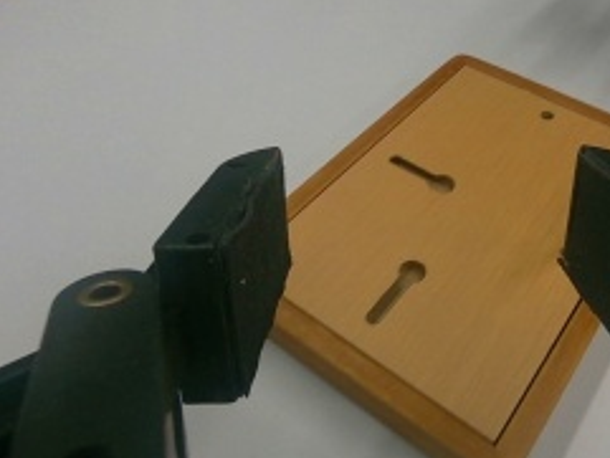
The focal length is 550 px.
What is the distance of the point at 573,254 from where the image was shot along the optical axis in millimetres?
108

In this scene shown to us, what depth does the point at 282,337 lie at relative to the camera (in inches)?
7.52

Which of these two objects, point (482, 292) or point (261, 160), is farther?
point (482, 292)

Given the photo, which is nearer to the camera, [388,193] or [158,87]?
[388,193]

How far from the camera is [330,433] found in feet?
0.592

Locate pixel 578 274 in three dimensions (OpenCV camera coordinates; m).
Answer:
(0.055, 0.009, 0.105)

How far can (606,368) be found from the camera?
0.182m

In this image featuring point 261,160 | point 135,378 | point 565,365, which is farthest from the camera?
point 565,365

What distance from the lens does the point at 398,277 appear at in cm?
19.1

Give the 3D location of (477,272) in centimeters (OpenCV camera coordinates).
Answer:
(6.1, 1.5, 18.9)

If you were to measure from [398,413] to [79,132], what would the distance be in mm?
215

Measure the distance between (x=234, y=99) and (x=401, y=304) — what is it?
0.165m

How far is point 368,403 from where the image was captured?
0.580ft

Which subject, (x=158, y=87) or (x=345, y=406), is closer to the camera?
(x=345, y=406)

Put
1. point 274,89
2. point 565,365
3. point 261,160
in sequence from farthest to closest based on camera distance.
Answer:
point 274,89 > point 565,365 > point 261,160

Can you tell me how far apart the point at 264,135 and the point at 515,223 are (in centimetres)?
13.4

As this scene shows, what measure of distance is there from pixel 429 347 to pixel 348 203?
67 mm

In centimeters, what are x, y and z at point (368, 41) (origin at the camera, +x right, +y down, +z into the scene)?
(3.9, -11.4, 33.0)

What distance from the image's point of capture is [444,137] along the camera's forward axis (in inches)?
9.20

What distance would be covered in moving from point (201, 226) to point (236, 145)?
19.6 centimetres

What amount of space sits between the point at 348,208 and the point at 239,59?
0.153 meters

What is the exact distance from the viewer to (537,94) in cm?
24.8

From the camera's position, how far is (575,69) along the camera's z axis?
0.296 metres
